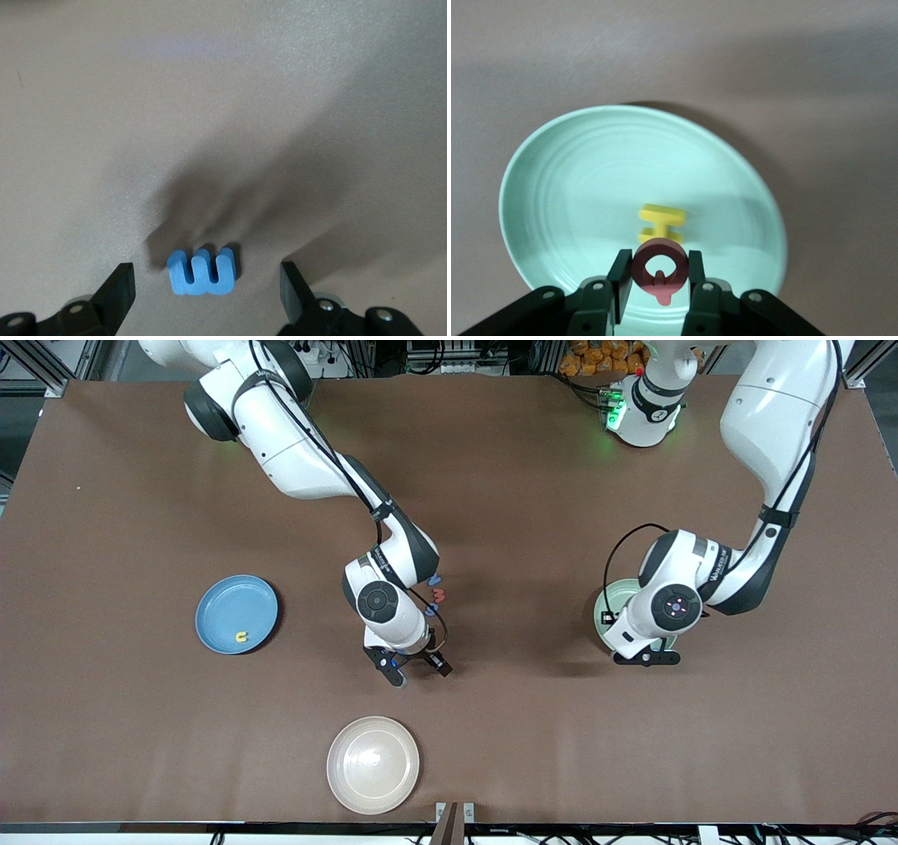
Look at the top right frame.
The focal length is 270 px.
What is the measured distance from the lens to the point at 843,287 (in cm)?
20.1

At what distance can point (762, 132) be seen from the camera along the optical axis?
0.169m

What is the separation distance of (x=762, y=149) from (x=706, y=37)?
76 millimetres

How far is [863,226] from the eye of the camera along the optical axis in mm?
181

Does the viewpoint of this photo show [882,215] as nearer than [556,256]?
Yes

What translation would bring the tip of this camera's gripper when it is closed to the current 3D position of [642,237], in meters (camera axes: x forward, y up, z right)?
(0.033, 0.014, -0.014)

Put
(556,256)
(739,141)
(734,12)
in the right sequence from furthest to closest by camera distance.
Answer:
(556,256)
(739,141)
(734,12)

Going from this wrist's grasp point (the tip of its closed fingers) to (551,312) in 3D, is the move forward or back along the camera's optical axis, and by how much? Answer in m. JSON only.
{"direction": "back", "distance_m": 0.061}

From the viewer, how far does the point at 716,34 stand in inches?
6.02

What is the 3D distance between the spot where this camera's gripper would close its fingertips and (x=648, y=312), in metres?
0.088

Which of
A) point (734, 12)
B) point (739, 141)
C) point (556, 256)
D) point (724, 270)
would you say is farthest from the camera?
point (556, 256)

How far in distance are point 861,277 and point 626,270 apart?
0.562 feet

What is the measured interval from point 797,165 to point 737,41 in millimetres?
84

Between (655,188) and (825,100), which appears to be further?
(655,188)

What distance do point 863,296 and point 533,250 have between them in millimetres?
257

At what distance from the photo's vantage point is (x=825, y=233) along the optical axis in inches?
7.37

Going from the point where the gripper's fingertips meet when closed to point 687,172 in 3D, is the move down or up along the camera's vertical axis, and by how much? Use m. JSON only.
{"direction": "up", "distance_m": 0.061}

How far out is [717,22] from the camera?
15.1 centimetres

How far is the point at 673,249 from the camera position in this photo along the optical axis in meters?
0.147

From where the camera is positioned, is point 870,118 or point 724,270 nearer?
point 870,118

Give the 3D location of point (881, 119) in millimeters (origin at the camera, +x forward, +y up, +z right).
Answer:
(155, 30, 119)

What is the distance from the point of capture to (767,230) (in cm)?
17.0

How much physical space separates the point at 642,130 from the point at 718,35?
0.230 feet

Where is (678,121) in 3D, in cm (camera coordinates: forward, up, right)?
(14.8, 2.7, 0.1)

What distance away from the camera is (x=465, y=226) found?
242mm

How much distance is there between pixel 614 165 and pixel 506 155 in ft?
0.298

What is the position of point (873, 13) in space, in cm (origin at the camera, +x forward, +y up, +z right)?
(13.8, 8.1, 10.1)
